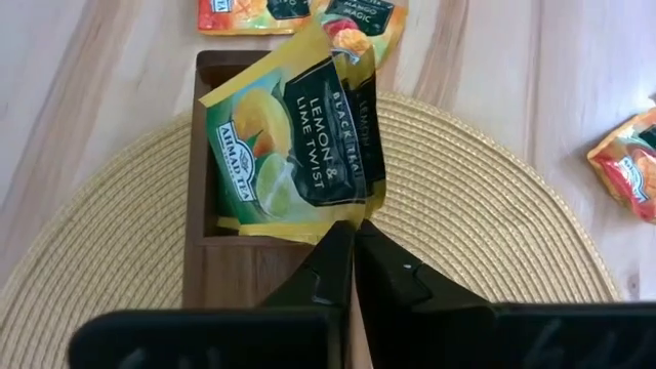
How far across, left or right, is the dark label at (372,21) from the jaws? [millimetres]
22 millimetres to the right to line up with the dark label at (372,21).
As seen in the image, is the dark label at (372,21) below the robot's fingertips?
No.
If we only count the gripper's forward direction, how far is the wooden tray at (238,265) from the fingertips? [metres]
0.020 metres along the approach axis.
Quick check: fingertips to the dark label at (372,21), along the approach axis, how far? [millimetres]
About 160 millimetres along the axis.
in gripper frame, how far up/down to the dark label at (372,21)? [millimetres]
For the arm to point straight at the dark label at (372,21), its up/down shift in the end effector's frame is 80 millimetres up.
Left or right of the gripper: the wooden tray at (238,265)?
I'm going with left.
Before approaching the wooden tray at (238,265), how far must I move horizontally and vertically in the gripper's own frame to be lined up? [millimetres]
The alignment correction needed for the wooden tray at (238,265) in gripper coordinates is 46 millimetres to the left and 24 millimetres down.
